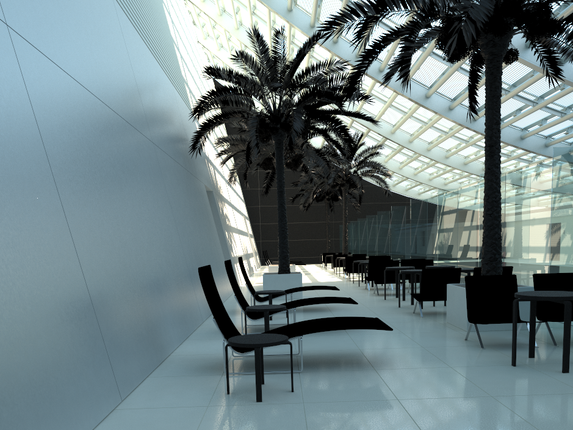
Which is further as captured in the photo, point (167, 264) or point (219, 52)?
point (219, 52)

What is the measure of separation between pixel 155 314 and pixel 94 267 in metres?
1.78

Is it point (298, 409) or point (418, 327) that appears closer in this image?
point (298, 409)

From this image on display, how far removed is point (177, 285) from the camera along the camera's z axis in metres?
8.30

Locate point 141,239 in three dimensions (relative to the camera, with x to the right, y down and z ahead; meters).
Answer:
(-1.88, 0.33, 6.99)

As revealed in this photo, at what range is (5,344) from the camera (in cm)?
310

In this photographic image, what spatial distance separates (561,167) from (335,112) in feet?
23.6

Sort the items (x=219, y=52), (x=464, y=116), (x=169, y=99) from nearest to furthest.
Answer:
1. (x=169, y=99)
2. (x=464, y=116)
3. (x=219, y=52)

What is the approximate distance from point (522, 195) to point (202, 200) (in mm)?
8044

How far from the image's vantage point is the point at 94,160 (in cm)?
601

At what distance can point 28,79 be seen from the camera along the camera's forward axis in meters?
4.85

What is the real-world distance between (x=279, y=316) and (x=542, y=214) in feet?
16.4

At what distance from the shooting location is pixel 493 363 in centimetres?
563

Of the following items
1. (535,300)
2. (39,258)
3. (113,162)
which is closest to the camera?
(39,258)

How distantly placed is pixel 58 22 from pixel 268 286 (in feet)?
27.4

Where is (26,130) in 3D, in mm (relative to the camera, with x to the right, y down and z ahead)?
(-2060, -651, 4448)

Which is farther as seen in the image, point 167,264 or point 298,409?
point 167,264

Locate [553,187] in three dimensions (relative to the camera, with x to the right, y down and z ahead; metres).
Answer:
(3.87, -0.39, 7.87)

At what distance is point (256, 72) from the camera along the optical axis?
1443cm

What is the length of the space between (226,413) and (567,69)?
1358 centimetres

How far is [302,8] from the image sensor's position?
20.5m

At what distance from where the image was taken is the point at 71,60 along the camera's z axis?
6.29 meters

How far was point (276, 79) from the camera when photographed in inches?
544
